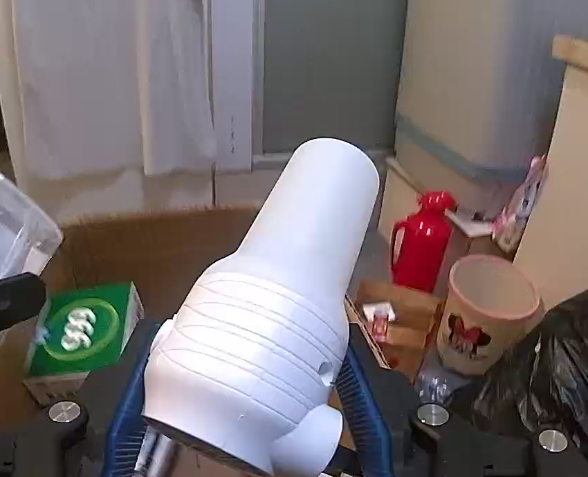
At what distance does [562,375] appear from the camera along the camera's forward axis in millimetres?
640

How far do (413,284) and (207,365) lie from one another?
1065 millimetres

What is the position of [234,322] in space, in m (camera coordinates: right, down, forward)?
(-0.012, 0.018, 0.089)

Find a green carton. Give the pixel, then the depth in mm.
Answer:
(89,331), 276 mm

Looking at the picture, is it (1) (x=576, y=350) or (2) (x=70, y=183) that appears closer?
(1) (x=576, y=350)

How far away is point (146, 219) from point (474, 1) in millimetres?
910

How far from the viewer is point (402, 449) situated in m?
0.072

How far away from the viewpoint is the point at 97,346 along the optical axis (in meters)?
0.262

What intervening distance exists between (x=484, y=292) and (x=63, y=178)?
3.903ft

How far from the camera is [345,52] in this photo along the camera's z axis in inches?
48.02

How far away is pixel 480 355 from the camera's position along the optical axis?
0.913 metres

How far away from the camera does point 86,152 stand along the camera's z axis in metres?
1.080

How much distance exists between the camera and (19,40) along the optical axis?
32.69 inches

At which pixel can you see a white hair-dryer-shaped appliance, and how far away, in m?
[277, 324], 0.090 m

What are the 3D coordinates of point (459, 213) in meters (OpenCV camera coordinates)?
(0.441, -0.061, 1.076)

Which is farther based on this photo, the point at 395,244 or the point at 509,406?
the point at 395,244

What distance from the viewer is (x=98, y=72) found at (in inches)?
38.44

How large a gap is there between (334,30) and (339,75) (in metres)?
0.145

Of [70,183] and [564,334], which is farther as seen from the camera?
[70,183]
